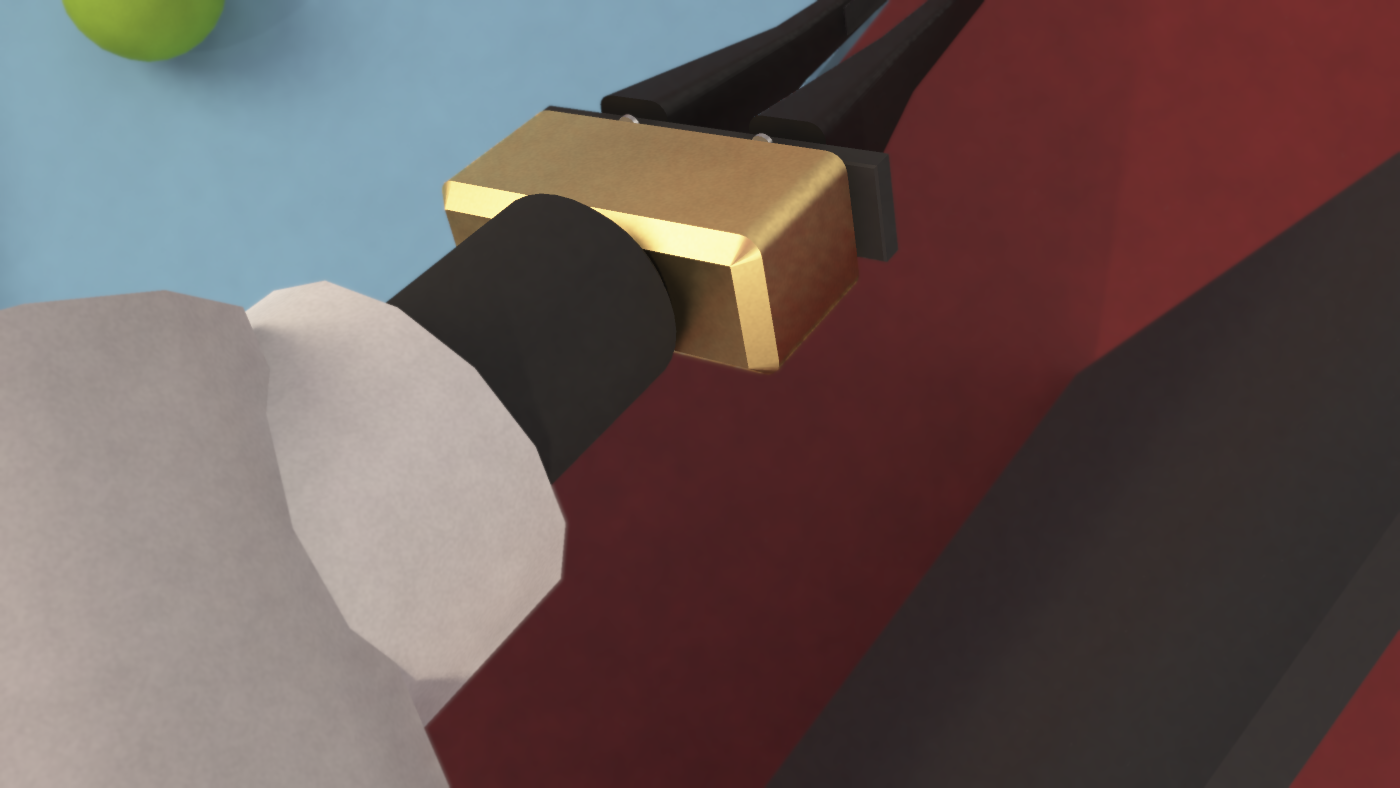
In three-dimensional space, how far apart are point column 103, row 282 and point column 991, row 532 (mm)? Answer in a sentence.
Between point column 103, row 282 and point column 991, row 532, the distance is 826 mm.

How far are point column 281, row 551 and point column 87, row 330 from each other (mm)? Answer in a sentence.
The distance from point column 281, row 551 to point column 87, row 330 is 38 mm.

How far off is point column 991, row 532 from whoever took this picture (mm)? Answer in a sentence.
Along the camera's viewing axis, point column 991, row 532 is 1289 mm out.

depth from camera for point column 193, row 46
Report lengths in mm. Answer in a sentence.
From the lens, point column 193, row 46 is about 687 mm away.

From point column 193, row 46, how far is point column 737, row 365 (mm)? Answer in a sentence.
The real-world distance between point column 193, row 46 and point column 737, row 365 is approximately 504 mm.

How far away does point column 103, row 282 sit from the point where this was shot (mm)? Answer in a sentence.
The depth of point column 103, row 282 is 692 mm.

